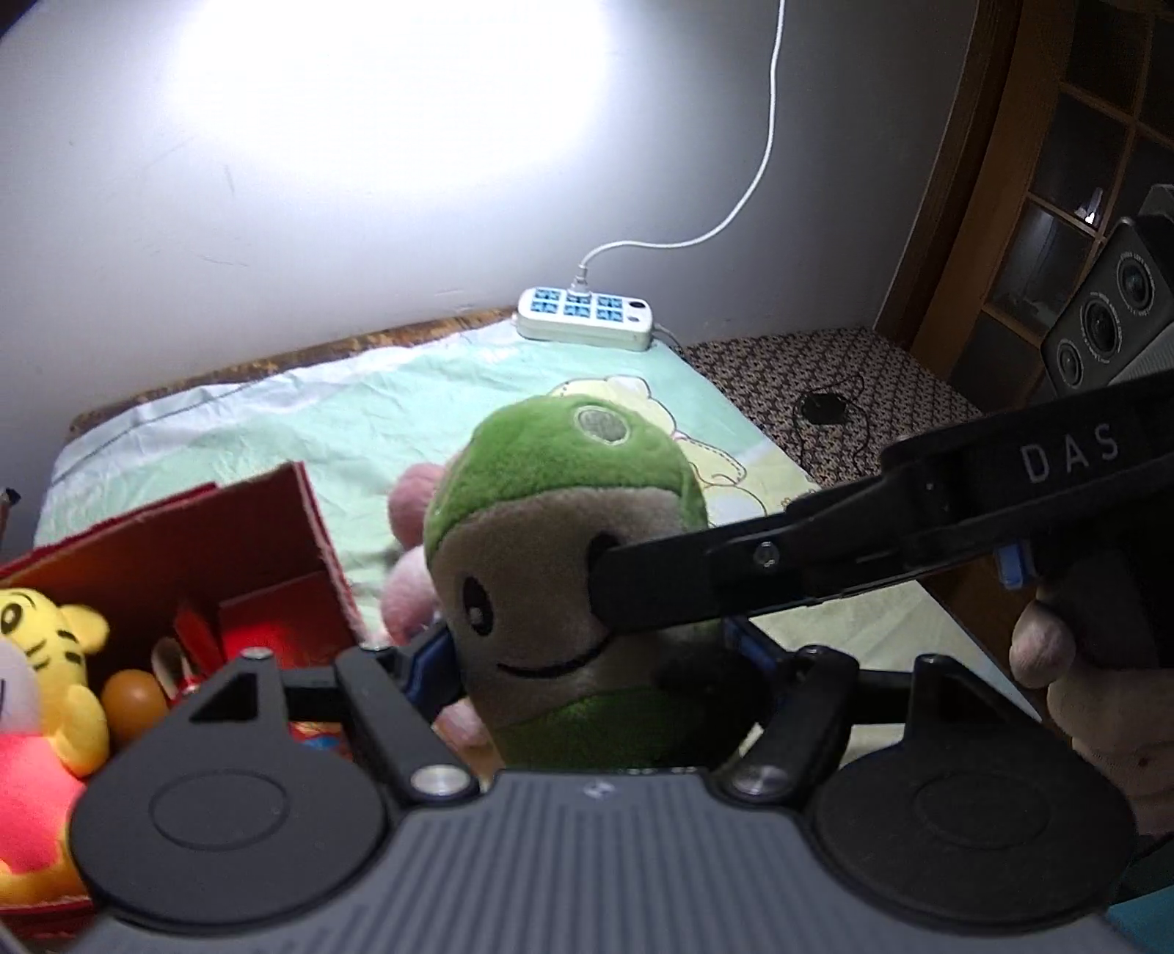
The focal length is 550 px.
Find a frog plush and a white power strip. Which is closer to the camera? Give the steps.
Frog plush: pixel (556, 481), depth ≈ 11.7 cm
White power strip: pixel (548, 312), depth ≈ 65.8 cm
Compare the depths: 11.7 < 65.8
Answer: frog plush
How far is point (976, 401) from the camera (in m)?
1.252
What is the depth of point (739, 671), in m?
0.116
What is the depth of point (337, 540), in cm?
39.3
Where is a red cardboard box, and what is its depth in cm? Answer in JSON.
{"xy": [246, 551], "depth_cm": 27.5}
